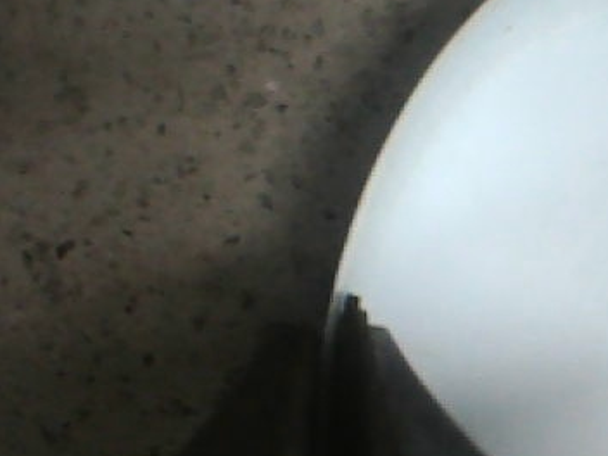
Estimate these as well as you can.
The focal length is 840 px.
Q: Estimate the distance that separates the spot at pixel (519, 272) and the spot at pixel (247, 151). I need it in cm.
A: 5.6
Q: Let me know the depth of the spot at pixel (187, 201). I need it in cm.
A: 14.0
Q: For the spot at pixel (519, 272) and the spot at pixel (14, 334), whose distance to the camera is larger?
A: spot at pixel (519, 272)
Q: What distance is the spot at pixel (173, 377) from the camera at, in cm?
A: 13.8
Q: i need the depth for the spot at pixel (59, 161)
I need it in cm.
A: 13.3
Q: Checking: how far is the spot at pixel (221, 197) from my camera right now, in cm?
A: 14.3
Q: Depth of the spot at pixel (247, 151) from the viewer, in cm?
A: 14.5
